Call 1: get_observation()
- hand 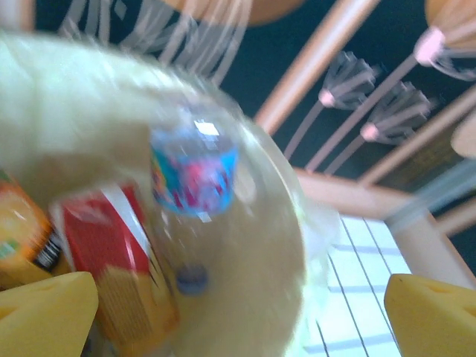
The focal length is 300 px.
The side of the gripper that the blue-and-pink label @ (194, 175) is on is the left.
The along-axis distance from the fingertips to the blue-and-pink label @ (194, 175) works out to 0.128 metres.
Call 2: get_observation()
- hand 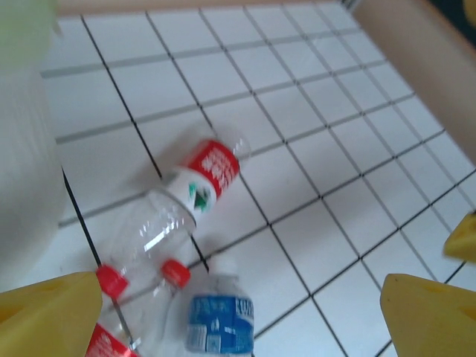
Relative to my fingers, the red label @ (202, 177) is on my left.
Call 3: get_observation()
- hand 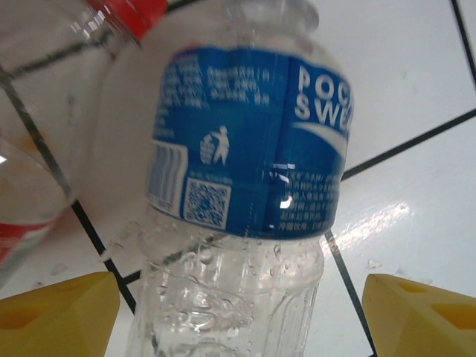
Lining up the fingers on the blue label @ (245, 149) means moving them 0.001 metres to the right and 0.048 metres up.
